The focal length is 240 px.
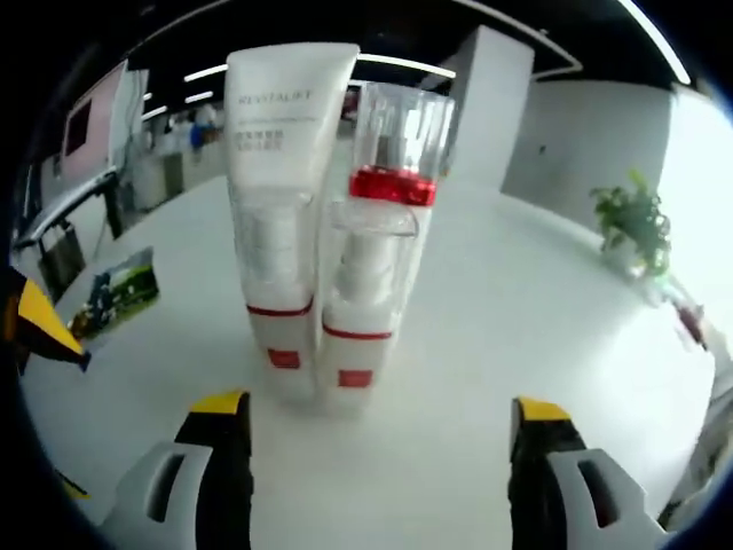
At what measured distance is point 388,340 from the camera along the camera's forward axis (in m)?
0.091

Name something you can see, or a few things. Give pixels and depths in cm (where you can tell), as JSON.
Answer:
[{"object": "red band", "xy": [393, 187]}, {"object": "green printed packet", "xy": [113, 297]}, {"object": "white tube", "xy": [278, 127], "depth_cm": 7.7}, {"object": "potted plant", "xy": [636, 218]}]

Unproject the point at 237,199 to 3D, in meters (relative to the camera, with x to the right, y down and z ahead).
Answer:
(-0.063, -0.038, 0.089)

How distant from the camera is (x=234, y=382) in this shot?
134mm

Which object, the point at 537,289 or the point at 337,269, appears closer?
the point at 337,269

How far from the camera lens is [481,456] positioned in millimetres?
118

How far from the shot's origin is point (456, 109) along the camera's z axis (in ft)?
7.016

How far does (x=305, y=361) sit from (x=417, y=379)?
9.0cm

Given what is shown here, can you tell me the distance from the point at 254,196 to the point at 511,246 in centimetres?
44.5

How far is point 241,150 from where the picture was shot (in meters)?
0.078

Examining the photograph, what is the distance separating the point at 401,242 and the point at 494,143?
2.940 m

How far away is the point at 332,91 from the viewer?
0.073 metres

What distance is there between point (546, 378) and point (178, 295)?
14.34 inches

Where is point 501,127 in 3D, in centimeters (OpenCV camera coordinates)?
(134.5, -178.8, 206.2)

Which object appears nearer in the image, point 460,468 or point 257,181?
point 257,181

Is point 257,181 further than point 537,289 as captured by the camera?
No

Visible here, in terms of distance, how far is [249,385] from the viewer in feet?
0.446

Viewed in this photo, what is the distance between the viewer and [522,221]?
2.003ft
